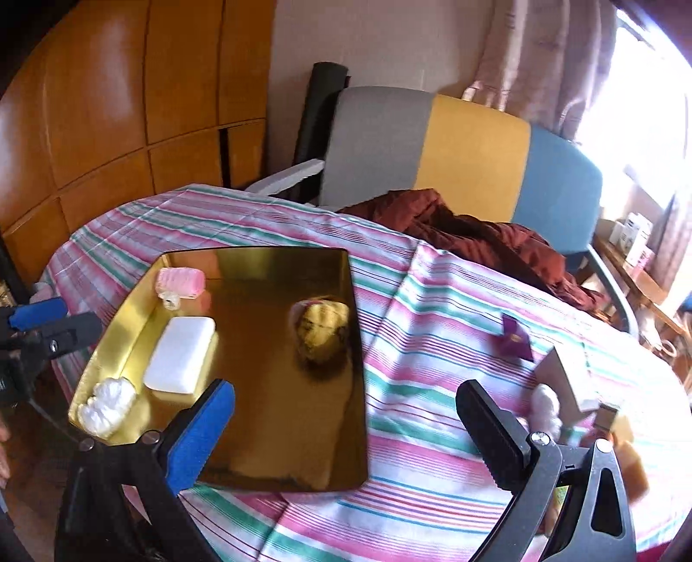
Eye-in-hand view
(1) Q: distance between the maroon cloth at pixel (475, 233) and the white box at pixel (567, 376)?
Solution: approximately 40.8 centimeters
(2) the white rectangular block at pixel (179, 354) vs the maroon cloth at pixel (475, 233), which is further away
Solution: the maroon cloth
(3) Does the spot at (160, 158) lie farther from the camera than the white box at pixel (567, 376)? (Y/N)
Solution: Y
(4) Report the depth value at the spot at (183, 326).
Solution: approximately 26.3 centimeters
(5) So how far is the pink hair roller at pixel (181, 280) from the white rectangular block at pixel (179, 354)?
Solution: approximately 12.4 centimeters
